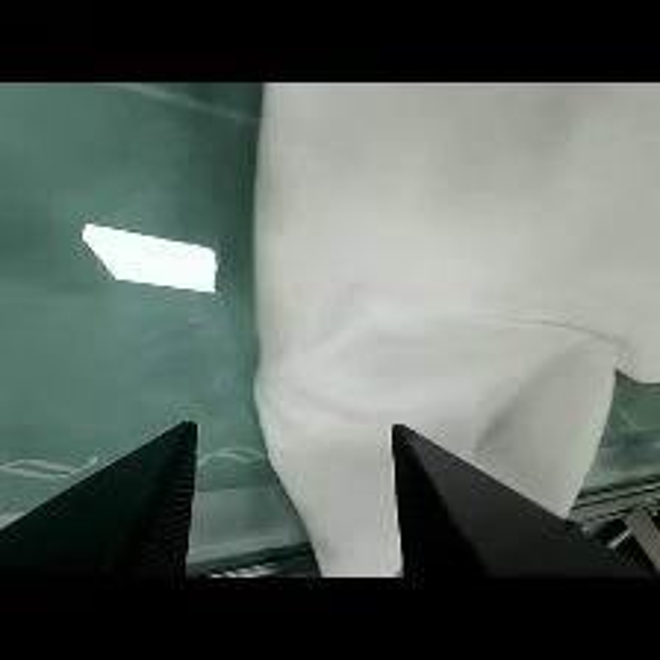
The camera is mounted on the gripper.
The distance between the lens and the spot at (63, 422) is 7.8 in.
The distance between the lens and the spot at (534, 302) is 11.1 in.
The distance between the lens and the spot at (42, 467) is 8.1 in.
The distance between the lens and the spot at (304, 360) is 9.1 in.
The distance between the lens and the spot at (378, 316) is 9.2 in.
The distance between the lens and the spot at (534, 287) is 10.7 in.
